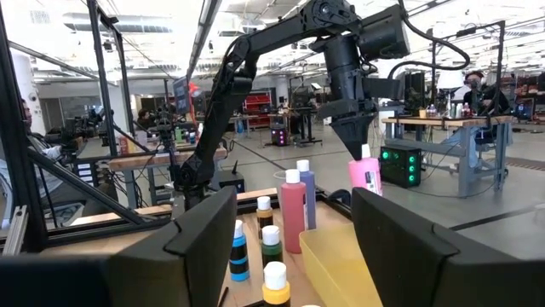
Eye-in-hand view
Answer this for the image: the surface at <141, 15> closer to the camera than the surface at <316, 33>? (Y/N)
N
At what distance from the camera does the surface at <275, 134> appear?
~5.65 m
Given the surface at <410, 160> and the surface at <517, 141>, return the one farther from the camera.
the surface at <517, 141>
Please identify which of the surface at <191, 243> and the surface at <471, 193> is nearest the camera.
the surface at <191, 243>
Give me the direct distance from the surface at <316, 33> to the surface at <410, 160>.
~3.37 m
